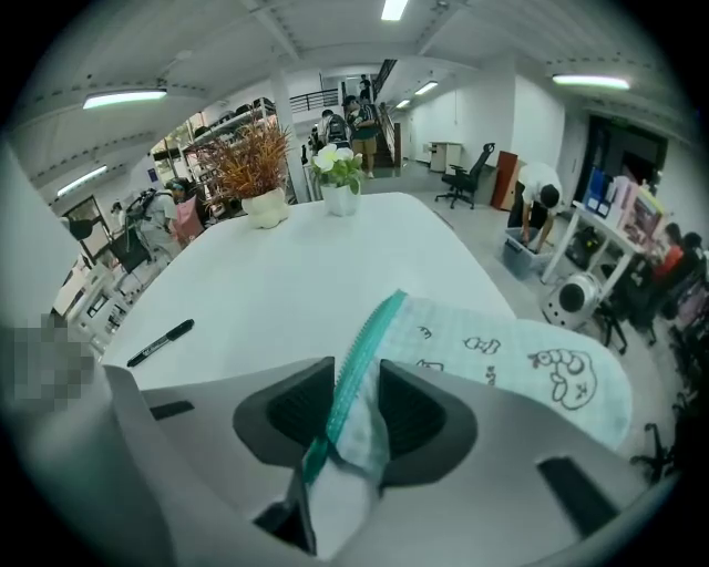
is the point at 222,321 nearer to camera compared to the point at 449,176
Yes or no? Yes
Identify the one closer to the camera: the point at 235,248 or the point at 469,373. The closer one is the point at 469,373.
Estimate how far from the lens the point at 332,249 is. I'd say 266mm.
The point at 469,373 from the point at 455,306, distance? About 69mm.
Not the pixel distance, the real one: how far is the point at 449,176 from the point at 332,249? Straight line: 2996mm.
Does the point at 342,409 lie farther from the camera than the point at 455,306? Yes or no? No
